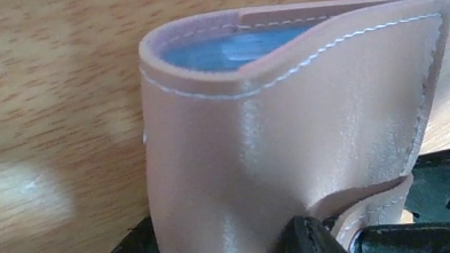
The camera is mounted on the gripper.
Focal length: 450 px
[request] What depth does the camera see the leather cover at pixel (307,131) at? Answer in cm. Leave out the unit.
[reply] 8.1
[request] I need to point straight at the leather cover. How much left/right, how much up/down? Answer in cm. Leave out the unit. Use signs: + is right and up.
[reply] [1.4, 2.9]
